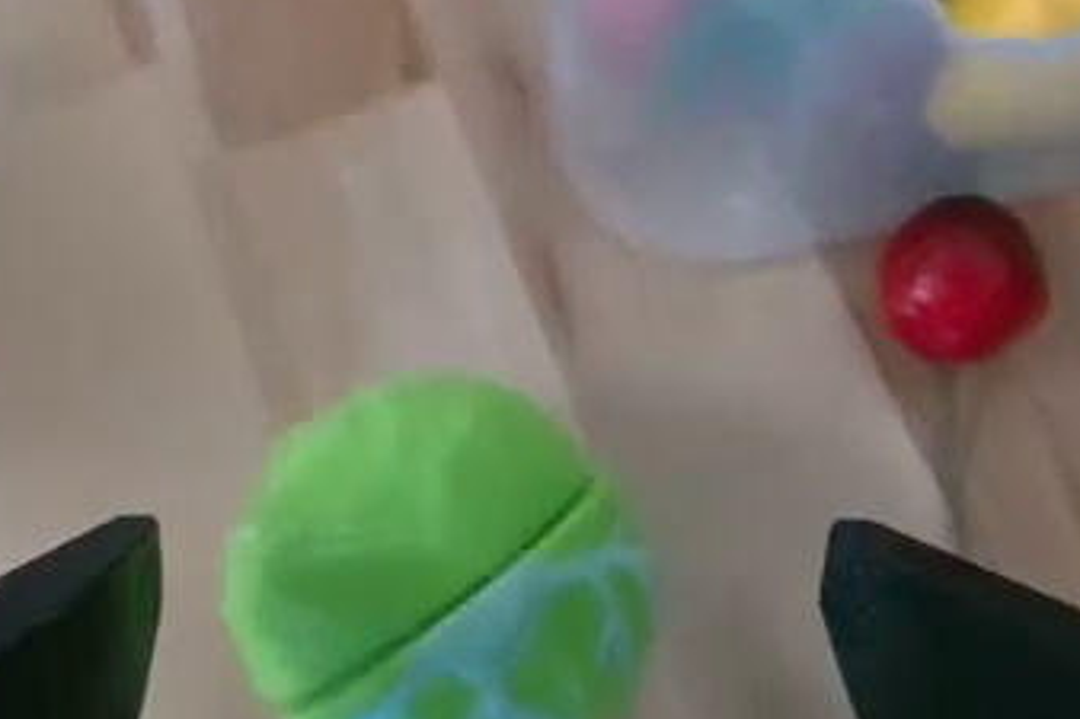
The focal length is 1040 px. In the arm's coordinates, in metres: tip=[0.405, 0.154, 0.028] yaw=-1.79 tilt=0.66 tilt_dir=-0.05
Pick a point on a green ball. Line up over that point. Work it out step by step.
Green ball: pixel (439, 576)
Where the gripper would land: (519, 573)
Error right in the image ≈ -0.008 m
Error up in the image ≈ 0.000 m
Image right, in the arm's axes = (cos(yaw), sin(yaw)) = (cos(-1.79), sin(-1.79)) = (-0.217, -0.976)
Image up, in the arm's axes = (-sin(yaw), cos(yaw)) = (0.976, -0.217)
Move = error right × image right + error up × image up = -0.008 × (-0.217, -0.976) + 0.000 × (0.976, -0.217) = (0.002, 0.008) m
Goal = tip + move = (0.405, 0.154) + (0.002, 0.008) = (0.407, 0.162) m
Distance to move = √(0.002² + 0.008²) = 0.008 m
Lined up already (within 0.02 m)? 0.008 < 0.02, so yes
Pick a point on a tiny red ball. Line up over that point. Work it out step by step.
Tiny red ball: pixel (960, 270)
Where the gripper would land: (519, 573)
Error right in the image ≈ 0.057 m
Error up in the image ≈ 0.040 m
Image right, in the arm's axes = (cos(yaw), sin(yaw)) = (cos(-1.79), sin(-1.79)) = (-0.217, -0.976)
Image up, in the arm's axes = (-sin(yaw), cos(yaw)) = (0.976, -0.217)
Move = error right × image right + error up × image up = 0.057 × (-0.217, -0.976) + 0.040 × (0.976, -0.217) = (0.027, -0.064) m
Goal = tip + move = (0.405, 0.154) + (0.027, -0.064) = (0.432, 0.090) m
Distance to move = √(0.027² + (-0.064)²) = 0.069 m
Lined up already (within 0.02 m)? 0.069 ≥ 0.02, so no
